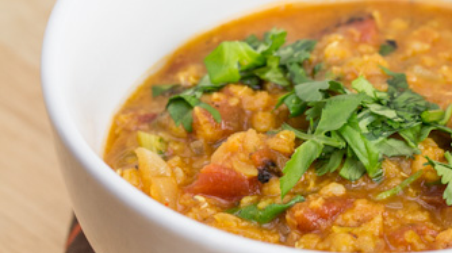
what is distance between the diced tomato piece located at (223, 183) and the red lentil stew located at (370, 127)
0.033 m
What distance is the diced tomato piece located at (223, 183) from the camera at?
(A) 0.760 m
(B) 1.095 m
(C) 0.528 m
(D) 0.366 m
D
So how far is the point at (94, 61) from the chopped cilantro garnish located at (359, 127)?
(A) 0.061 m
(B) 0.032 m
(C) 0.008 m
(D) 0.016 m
A
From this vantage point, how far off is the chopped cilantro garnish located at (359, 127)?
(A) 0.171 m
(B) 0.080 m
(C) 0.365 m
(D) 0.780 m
C
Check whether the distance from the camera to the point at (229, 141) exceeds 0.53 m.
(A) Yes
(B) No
B
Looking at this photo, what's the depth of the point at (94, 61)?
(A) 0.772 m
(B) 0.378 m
B
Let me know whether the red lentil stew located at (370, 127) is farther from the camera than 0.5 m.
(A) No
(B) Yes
A
